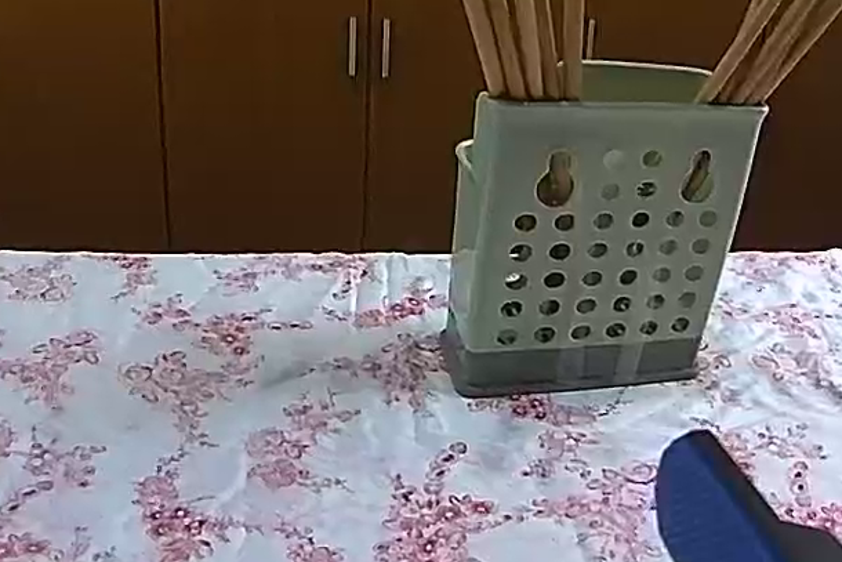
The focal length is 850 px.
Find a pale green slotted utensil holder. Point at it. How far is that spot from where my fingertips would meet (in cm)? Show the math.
Where the fingertips would meet: pixel (309, 432), depth ~ 13.1 cm
Pale green slotted utensil holder: pixel (595, 216), depth ~ 33.9 cm
Ahead = object depth - fingertip depth = 33.9 - 13.1 = 20.8 cm
Right of the fingertips ~ 11.8 cm
Down from the fingertips ~ -3.3 cm
Distance = sqrt(ahead**2 + right**2 + down**2) = sqrt(20.8**2 + 11.8**2 + (-3.3)**2) = 24.1 cm
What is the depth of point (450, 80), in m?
1.475
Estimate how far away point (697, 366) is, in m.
0.386
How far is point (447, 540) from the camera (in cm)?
28.7
